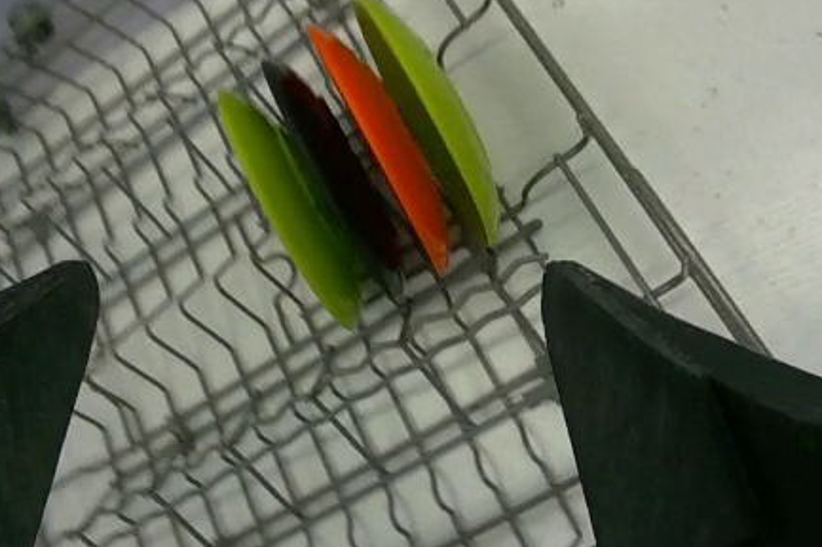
1. Measure the lime green plate located at column 293, row 206 for me, longest side.
~13.1 centimeters
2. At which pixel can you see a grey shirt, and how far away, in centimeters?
can't see any grey shirt
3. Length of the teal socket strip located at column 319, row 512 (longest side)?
teal socket strip not visible
4. Point to a dish rack, then give the depth in centimeters.
column 114, row 52, 56.8 centimeters
